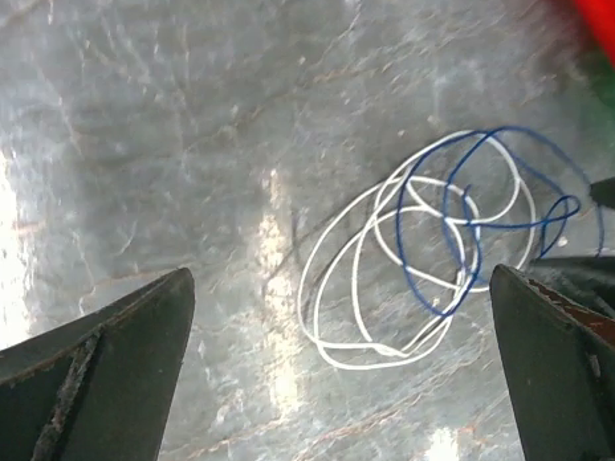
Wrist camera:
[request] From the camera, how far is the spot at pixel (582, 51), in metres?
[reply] about 0.297 metres
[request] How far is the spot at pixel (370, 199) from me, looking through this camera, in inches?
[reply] about 10.4 inches
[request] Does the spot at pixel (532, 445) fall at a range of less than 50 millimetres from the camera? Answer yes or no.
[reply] no
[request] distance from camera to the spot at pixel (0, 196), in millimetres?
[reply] about 209 millimetres
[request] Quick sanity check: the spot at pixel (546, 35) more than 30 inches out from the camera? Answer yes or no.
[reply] no
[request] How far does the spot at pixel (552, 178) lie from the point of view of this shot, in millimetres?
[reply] about 304 millimetres
